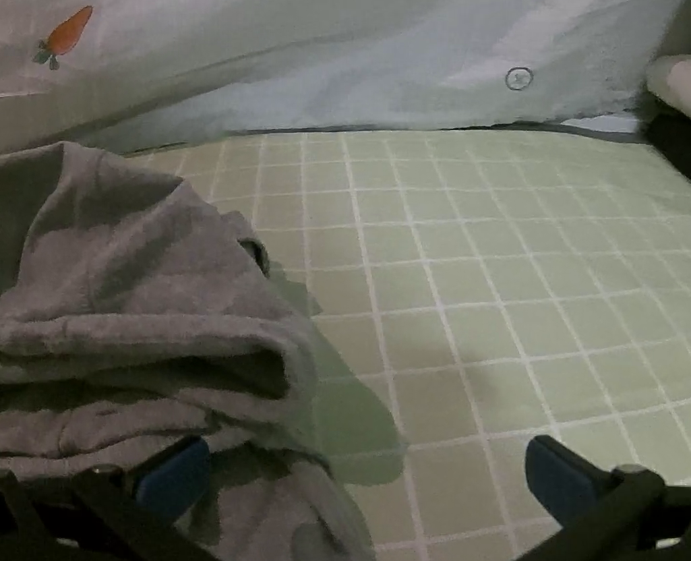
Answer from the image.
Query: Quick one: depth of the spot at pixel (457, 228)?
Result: 34.7cm
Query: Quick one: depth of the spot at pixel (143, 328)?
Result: 17.4cm
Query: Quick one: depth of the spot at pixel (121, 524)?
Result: 6.4cm
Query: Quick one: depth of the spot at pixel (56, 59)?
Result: 36.6cm
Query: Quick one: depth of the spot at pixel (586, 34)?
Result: 40.8cm
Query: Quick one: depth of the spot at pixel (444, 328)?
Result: 27.0cm
